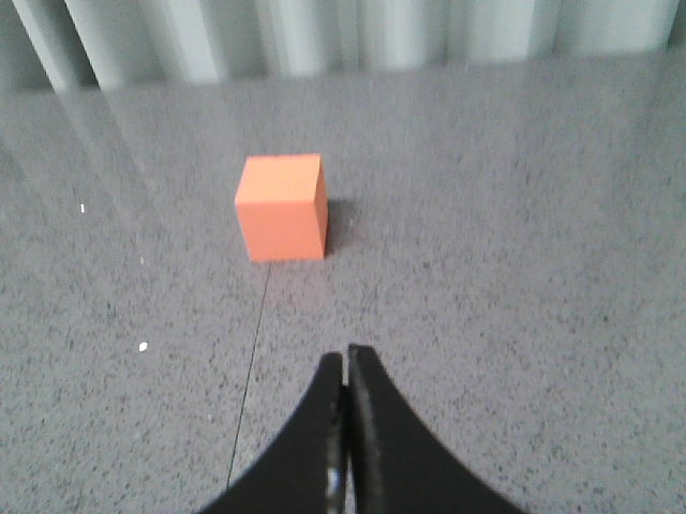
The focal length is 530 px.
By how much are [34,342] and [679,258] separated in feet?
1.558

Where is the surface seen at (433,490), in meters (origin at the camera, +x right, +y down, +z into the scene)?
(0.011, 0.030, 0.065)

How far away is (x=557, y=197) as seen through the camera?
455mm

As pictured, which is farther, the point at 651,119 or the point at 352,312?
the point at 651,119

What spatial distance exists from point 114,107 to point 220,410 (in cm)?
46.9

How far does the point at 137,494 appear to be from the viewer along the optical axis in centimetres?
29.8

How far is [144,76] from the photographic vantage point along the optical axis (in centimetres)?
71.2

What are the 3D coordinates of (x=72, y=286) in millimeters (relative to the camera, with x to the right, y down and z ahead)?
(-214, 33, 426)

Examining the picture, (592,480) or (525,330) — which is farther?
(525,330)

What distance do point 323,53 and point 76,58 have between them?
322 mm

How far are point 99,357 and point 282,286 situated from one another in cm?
13.6

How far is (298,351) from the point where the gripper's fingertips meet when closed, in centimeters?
24.9

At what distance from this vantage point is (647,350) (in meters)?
0.338

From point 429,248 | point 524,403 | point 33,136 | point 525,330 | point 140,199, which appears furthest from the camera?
point 33,136

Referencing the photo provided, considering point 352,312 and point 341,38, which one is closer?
point 352,312

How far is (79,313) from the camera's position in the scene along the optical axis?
0.403 metres

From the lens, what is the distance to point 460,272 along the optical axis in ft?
1.314

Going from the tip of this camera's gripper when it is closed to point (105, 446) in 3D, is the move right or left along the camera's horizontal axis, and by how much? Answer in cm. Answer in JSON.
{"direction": "left", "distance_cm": 14.4}

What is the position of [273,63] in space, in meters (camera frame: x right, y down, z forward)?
(-0.088, -0.243, 0.710)

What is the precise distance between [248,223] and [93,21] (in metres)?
0.422

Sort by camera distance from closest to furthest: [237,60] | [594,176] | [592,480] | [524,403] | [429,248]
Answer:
1. [592,480]
2. [524,403]
3. [429,248]
4. [594,176]
5. [237,60]

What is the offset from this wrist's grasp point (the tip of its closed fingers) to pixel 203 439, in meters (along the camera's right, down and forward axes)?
(-0.085, 0.085, 0.203)

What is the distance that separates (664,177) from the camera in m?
0.463

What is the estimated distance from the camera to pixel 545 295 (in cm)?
37.8

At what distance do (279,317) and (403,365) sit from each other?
9.8cm

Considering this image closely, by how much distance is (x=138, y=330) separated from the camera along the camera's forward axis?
0.386m

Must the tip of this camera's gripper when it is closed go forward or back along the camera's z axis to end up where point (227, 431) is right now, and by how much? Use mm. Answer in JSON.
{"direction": "forward", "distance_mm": 205}
